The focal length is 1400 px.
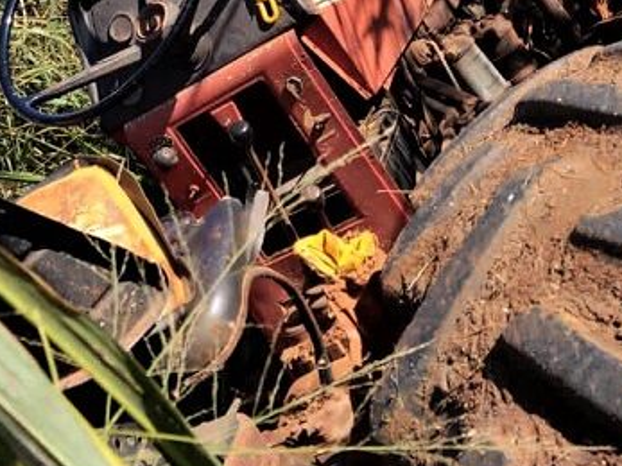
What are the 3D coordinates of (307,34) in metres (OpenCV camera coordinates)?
(-0.01, -0.40, 2.81)

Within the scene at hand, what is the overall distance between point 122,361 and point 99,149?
352 cm

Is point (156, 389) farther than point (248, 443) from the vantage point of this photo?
No

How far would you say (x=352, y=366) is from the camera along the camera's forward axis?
209cm

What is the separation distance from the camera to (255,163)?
8.82 feet

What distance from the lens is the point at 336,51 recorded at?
9.47 feet

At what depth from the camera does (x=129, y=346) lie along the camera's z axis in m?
1.74

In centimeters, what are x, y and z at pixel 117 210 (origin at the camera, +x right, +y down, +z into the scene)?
(-28, -3, 201)

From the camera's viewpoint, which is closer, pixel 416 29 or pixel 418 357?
pixel 418 357

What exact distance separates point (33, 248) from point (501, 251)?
587mm

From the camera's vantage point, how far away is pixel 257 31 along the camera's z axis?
274 cm

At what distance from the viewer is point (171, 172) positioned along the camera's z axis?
2.80 metres

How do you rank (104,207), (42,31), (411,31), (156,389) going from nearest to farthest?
1. (156,389)
2. (104,207)
3. (411,31)
4. (42,31)

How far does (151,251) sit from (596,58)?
2.46 ft

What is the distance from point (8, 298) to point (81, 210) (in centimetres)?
105

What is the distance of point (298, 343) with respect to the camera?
88.4 inches

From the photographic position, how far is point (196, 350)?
1.83 m

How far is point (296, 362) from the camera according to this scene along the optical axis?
2207mm

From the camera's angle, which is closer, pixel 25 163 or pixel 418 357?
pixel 418 357

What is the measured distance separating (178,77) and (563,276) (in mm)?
1268

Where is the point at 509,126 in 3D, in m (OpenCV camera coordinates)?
(0.29, -0.16, 2.08)

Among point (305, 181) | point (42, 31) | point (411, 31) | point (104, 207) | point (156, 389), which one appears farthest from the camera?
point (42, 31)

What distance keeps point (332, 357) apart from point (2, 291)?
1.20m
